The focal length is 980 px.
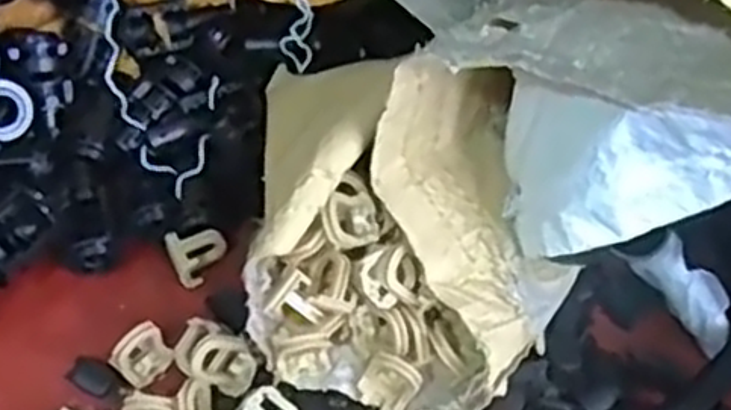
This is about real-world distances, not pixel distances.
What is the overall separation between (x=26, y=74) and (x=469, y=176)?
209 mm

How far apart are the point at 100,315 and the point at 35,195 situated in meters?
0.06

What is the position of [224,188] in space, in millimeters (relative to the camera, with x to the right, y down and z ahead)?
(-62, -7, 434)

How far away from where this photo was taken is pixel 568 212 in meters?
0.36

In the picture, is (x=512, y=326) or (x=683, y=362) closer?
(x=512, y=326)

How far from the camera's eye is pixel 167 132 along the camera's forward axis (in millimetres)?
440

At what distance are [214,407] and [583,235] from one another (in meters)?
0.17

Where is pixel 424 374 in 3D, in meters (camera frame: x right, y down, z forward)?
(0.024, 0.069, 0.401)

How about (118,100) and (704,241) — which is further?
(118,100)

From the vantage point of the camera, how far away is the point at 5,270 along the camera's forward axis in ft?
1.35

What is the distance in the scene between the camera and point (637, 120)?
0.33 meters

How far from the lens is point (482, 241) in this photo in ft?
1.31

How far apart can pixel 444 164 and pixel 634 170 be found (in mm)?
91

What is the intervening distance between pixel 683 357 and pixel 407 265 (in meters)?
0.13

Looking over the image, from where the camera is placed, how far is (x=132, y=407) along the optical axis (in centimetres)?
39.2

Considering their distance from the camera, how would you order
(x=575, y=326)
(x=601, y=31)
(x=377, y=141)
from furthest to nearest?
(x=575, y=326) > (x=377, y=141) > (x=601, y=31)

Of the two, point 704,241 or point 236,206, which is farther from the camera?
point 236,206

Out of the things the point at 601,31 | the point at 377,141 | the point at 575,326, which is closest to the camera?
the point at 601,31

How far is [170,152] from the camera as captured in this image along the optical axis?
0.44m

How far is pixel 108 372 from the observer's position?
1.380ft

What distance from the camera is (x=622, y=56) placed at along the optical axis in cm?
33.0

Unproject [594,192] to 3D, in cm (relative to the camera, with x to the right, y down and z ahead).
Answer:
(8.3, -0.4, 35.4)

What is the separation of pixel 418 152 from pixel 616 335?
0.12 m
